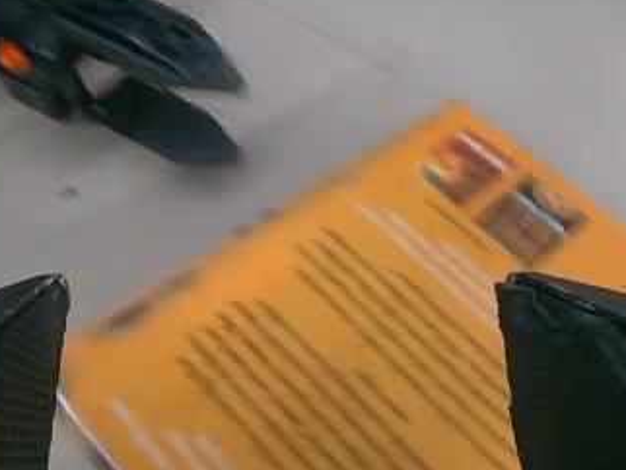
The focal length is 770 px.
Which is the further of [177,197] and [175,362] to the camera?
[177,197]

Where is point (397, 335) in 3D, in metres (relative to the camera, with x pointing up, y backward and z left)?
(-0.039, -0.304, -0.032)

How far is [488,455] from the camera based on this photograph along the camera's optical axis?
0.922ft

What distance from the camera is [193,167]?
39.6 centimetres

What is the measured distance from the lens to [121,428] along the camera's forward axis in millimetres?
256

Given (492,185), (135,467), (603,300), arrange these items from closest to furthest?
(603,300) < (135,467) < (492,185)

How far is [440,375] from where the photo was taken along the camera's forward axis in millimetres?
297

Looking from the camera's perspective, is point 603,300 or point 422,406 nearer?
point 603,300

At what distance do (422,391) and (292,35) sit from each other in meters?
0.276

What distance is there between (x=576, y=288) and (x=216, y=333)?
20.7 cm

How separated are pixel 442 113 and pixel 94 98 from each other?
0.173m

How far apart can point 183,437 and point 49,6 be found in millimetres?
182

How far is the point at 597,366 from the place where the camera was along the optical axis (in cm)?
8.0

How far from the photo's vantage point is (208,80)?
30.7cm

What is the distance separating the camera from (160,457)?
0.829 feet

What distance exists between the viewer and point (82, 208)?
36.5cm

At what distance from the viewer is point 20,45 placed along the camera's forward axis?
30.8 centimetres

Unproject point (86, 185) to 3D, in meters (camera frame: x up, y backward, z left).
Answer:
(0.025, -0.373, 0.114)

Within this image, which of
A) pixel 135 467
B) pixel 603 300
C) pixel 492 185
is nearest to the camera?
pixel 603 300

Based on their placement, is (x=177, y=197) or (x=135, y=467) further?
(x=177, y=197)

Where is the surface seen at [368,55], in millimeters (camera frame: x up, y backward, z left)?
(115, -493, -34)

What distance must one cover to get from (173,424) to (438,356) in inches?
4.17
